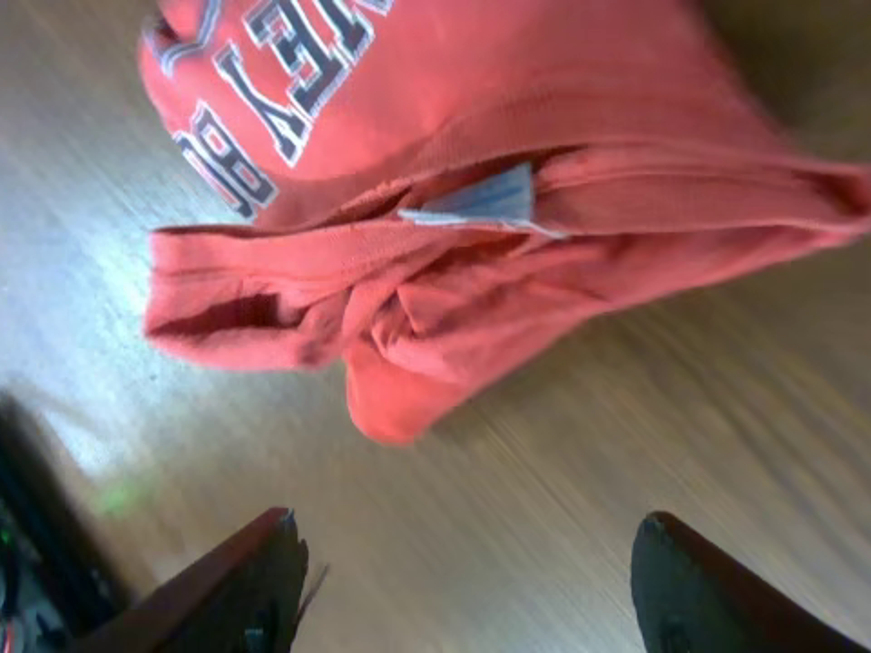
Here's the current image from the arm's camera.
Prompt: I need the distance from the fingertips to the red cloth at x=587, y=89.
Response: around 11.4 centimeters

